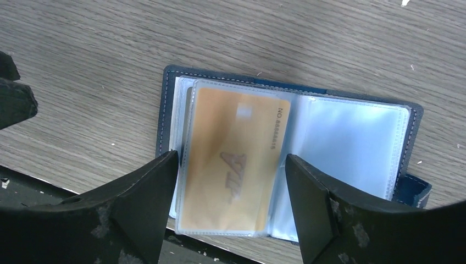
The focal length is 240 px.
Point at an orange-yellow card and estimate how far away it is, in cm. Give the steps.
Position in the image: (238, 126)
Opposite edges: (223, 232), (243, 93)
Size in pixels = √((243 − 223)² + (232 − 93)²) = 140 px
True size ≈ 8.8 cm
Depth = focal length × true size / size in pixels = 240 × 8.8 / 140 = 15.1 cm
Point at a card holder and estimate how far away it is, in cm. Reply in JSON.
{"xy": [350, 131], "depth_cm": 13.2}
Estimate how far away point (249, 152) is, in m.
0.143
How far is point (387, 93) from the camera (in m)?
0.143
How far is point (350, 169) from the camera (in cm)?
13.4
